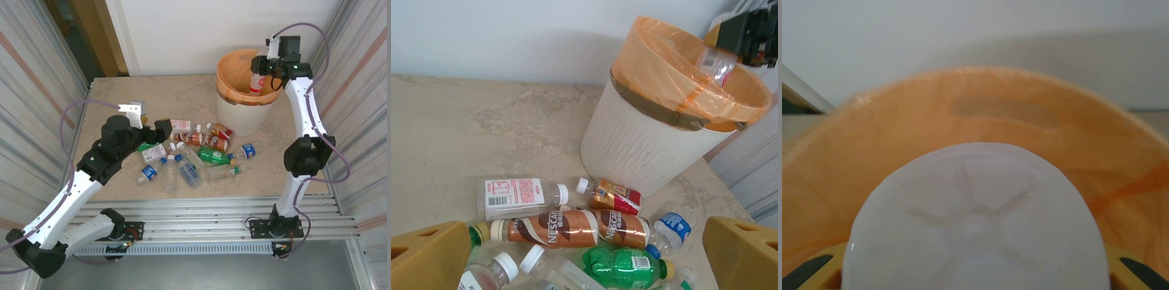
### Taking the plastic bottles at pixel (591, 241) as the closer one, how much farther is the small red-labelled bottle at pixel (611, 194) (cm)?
Depth difference is 9.5cm.

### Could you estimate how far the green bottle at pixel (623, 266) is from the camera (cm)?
About 36.2cm from the camera.

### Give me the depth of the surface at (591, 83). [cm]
Depth: 80.5cm.

